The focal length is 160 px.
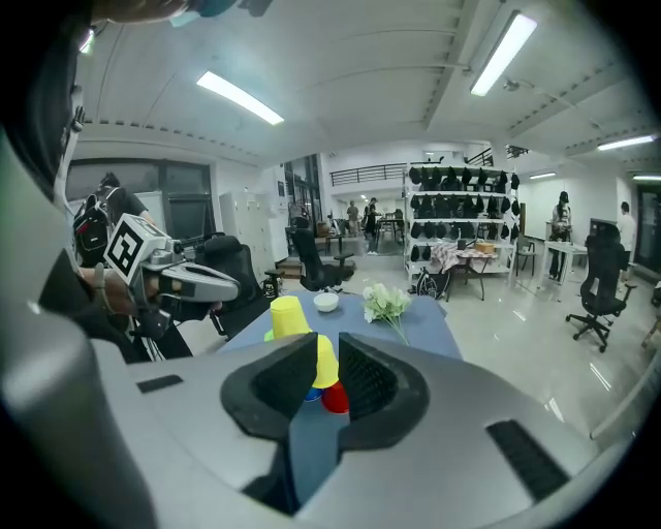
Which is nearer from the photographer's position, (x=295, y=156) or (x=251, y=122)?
(x=251, y=122)

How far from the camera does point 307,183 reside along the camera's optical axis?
16.879 feet

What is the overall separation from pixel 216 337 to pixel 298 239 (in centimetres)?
150.0

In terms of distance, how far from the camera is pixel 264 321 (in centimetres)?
56.4

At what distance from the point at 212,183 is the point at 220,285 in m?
3.604

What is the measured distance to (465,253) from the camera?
4.872 ft

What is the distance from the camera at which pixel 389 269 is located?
3.166 metres

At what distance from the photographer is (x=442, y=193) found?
193.0 centimetres

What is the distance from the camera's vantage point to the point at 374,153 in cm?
431.2

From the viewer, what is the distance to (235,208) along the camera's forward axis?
2.540 metres

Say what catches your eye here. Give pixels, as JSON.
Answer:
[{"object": "blue cup", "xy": [311, 395]}]

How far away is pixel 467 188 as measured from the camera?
71.94 inches

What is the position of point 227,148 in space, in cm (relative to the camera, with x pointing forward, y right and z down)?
(245.1, -208.9, -227.1)

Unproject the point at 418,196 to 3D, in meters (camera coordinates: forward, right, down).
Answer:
(2.096, 1.356, -0.949)

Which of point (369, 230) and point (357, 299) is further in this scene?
point (369, 230)

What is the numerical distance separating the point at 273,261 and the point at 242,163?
2.432 meters

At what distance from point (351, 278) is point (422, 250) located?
1.325m
